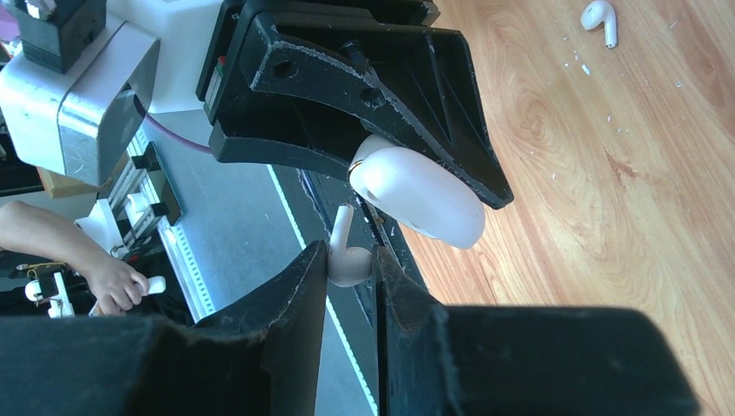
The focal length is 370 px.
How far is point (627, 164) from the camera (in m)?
0.258
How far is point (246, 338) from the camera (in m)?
0.050
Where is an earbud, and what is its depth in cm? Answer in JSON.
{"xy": [347, 263], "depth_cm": 13.9}
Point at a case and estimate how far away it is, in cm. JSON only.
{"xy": [420, 198], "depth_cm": 13.2}
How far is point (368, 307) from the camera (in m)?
0.452
